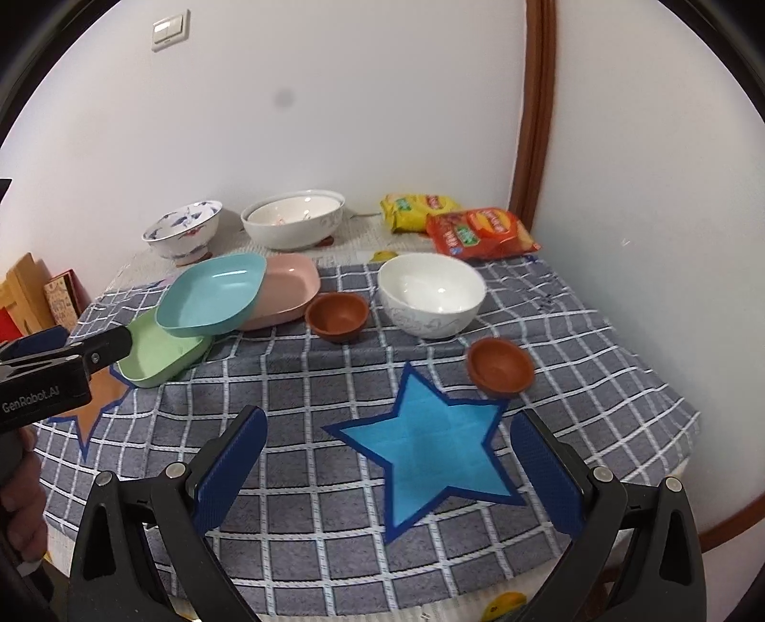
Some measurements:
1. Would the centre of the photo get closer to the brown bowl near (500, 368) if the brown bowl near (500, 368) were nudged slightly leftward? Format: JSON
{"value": "yes"}
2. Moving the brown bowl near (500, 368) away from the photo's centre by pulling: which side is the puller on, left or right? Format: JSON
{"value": "right"}
